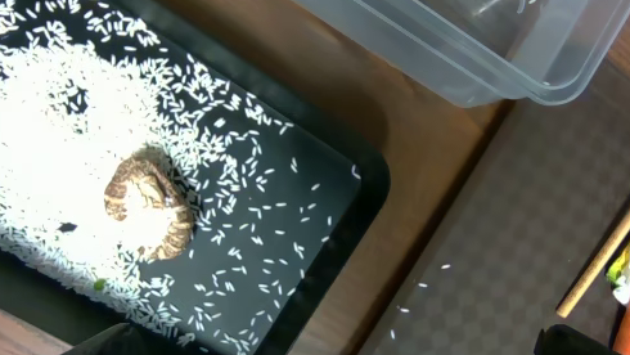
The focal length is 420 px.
Were the brownish scrap at column 151, row 202 dragged directly toward the gripper, would it drift right or left in this view? -> right
A vertical line starts at the photo's centre and slides sideways. To cross the brownish scrap at column 151, row 202 before reaching a side edge, which way should it slide, left or right? -> left
